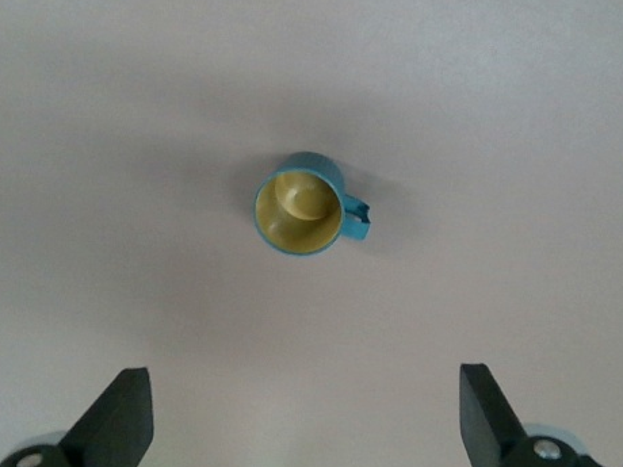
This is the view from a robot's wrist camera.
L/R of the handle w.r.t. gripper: right
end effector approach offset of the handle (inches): 12.9
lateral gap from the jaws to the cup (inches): left by 1.0
